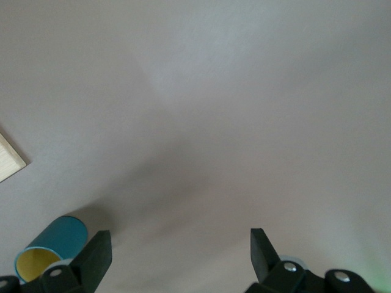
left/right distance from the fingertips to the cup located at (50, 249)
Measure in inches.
Left by 8.4 inches.
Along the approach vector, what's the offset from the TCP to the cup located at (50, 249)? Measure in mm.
Roughly 187 millimeters.
